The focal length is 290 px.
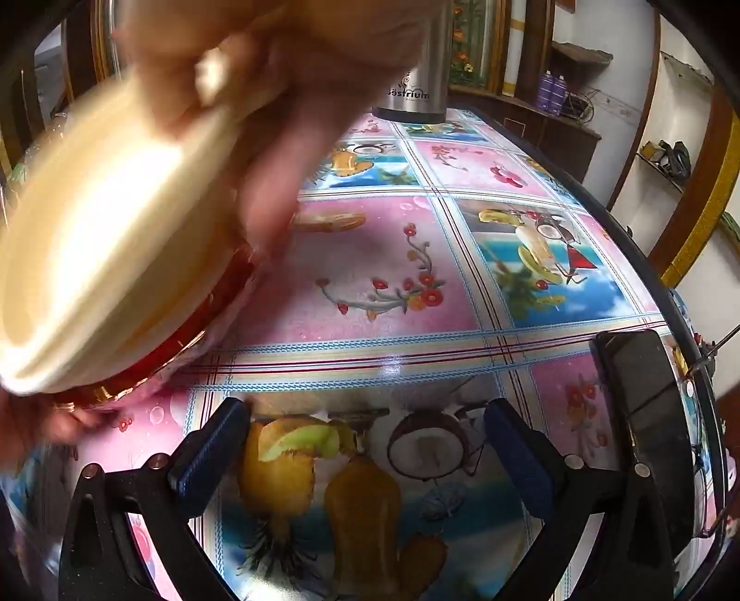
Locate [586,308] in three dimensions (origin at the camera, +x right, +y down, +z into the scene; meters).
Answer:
(0.146, -0.007, 0.146)

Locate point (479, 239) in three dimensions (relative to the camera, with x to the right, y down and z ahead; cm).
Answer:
(8.0, -5.6, 18.2)

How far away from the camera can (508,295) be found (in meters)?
0.151

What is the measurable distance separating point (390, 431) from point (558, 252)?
0.597ft

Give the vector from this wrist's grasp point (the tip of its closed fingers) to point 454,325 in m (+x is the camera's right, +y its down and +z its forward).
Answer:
(0.044, -0.033, 0.010)

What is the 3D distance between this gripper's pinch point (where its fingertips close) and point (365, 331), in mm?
32

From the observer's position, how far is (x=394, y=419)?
0.367ft

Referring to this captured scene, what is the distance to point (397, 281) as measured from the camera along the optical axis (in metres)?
0.157

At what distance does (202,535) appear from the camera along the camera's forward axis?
0.077m

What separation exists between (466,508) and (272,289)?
0.145 m

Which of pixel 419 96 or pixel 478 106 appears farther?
pixel 478 106

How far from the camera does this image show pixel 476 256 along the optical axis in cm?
17.0

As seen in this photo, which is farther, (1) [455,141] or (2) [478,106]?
(2) [478,106]

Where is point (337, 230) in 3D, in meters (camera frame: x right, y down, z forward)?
(-0.019, -0.059, 0.184)

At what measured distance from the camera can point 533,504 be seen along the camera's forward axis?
0.195 ft

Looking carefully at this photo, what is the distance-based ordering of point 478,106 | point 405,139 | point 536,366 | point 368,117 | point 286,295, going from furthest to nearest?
point 478,106 > point 368,117 > point 405,139 > point 286,295 > point 536,366

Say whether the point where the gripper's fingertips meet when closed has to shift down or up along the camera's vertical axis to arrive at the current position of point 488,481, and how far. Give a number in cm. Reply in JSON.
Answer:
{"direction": "down", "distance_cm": 3.0}

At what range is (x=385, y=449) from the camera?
10.4 centimetres

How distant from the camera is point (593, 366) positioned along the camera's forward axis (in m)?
0.122

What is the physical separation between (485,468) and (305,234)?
171 mm

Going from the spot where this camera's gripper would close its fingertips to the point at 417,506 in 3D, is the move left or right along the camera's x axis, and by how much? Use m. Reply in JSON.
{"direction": "right", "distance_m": 0.019}

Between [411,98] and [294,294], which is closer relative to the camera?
[294,294]

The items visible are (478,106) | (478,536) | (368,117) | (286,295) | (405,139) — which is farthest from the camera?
(478,106)

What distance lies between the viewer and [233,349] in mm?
131

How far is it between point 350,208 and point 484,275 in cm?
10.8

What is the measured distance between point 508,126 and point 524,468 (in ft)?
4.694
